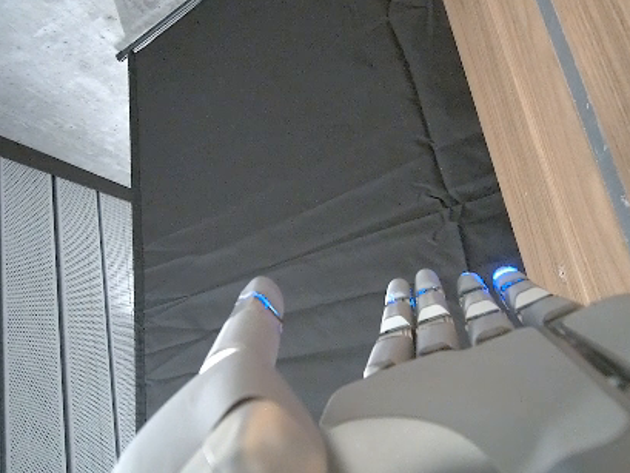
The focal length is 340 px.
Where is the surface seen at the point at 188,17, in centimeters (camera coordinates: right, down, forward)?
(-34.2, -55.1, 102.6)

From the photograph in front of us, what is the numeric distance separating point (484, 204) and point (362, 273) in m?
0.241

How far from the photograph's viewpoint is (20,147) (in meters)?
1.517

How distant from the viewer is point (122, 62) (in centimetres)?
121.6

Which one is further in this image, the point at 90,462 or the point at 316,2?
the point at 90,462

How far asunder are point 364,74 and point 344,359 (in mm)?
527

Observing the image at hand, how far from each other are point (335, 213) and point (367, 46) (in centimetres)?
32.5

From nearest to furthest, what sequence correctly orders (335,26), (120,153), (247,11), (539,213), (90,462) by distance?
(539,213), (335,26), (247,11), (90,462), (120,153)

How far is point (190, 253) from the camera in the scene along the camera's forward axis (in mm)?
842

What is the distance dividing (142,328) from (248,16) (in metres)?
0.755

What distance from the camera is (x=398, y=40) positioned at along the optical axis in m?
0.695

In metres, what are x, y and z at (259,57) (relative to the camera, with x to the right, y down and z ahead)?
(-0.128, -0.389, 0.867)

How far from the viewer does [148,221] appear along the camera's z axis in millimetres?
928

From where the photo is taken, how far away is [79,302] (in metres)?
1.511

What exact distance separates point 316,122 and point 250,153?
0.174m

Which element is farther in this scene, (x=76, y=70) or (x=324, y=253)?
(x=76, y=70)

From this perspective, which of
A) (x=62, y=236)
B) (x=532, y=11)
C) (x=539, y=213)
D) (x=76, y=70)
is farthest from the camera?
(x=62, y=236)

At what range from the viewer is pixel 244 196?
806 millimetres

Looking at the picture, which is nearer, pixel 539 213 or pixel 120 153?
pixel 539 213

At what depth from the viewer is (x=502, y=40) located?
0.341m

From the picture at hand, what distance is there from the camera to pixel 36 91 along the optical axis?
4.271ft

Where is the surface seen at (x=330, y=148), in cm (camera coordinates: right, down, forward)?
(3.6, -16.5, 72.6)

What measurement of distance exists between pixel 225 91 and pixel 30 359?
116.3 centimetres
